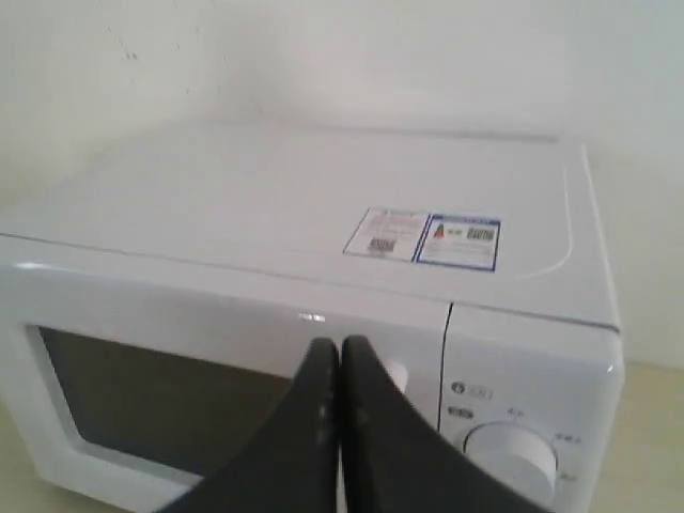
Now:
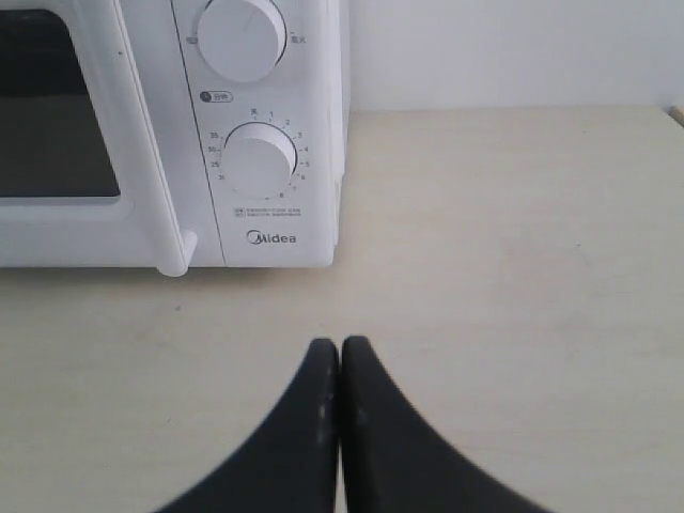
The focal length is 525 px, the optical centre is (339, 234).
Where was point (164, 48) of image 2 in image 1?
hidden
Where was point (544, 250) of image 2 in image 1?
out of view
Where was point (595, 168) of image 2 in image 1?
out of view
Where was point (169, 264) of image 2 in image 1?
out of view
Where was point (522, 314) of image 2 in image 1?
out of view
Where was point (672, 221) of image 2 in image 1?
out of view
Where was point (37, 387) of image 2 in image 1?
out of view
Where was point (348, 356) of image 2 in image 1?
on the gripper
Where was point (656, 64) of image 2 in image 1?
out of view
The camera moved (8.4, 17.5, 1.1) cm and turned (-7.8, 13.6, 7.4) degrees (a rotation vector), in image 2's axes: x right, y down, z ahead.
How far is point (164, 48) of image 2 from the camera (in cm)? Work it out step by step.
In image 1: hidden, so can't triangulate
Depth by eye: about 29.8 cm
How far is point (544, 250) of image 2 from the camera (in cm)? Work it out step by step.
In image 1: out of view, so can't triangulate
Depth by eye: about 42.7 cm
